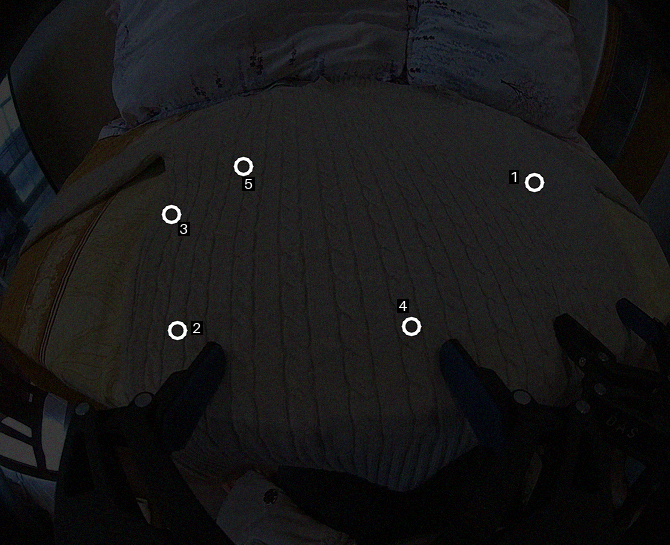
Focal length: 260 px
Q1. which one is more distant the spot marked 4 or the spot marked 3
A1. The spot marked 3.

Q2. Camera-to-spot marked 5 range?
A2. Approx. 18.3 cm.

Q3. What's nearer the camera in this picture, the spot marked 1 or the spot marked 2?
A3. The spot marked 2.

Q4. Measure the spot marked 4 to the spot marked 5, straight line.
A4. Approx. 16.9 cm.

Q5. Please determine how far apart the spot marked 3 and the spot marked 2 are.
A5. Approx. 9.3 cm.

